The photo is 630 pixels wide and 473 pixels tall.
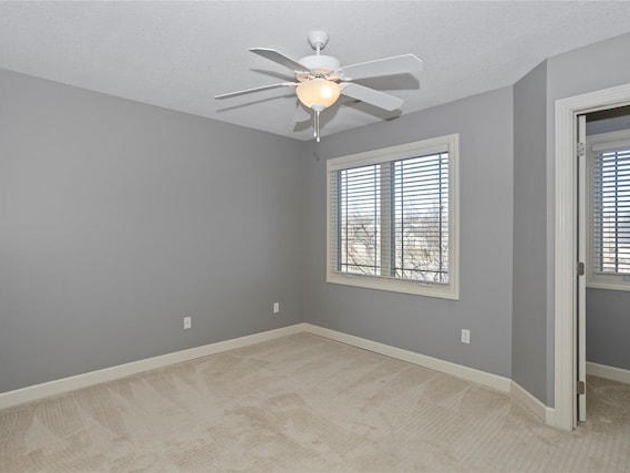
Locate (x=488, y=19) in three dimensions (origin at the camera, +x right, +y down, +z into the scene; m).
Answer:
(0.99, -1.24, 2.20)

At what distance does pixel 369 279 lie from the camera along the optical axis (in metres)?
4.24

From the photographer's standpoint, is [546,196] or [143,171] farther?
[143,171]

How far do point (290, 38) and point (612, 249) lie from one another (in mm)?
3278

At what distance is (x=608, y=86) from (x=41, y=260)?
4.17 metres

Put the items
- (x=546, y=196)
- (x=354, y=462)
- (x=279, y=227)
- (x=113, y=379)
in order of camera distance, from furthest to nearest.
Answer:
(x=279, y=227) > (x=113, y=379) > (x=546, y=196) > (x=354, y=462)

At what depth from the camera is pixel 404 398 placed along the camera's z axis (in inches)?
120

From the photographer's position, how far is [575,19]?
2.20 meters

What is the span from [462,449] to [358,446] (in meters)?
0.63

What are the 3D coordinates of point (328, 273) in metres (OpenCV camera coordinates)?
(0.16, 0.45, 4.67)

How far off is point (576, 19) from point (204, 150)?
320cm

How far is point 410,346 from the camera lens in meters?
3.85

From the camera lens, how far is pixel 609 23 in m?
2.24

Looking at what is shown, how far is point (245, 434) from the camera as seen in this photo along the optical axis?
97.3 inches

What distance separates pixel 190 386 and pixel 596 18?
3.78m

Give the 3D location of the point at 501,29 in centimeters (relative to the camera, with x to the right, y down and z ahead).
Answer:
(111, -124, 231)

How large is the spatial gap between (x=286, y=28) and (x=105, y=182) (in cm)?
212

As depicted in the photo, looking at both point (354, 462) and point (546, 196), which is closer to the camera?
point (354, 462)

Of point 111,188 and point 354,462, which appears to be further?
point 111,188

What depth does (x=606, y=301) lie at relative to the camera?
3462mm

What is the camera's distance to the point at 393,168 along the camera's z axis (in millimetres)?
4051

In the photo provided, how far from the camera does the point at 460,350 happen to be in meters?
3.49

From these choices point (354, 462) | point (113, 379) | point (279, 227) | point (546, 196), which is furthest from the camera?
point (279, 227)
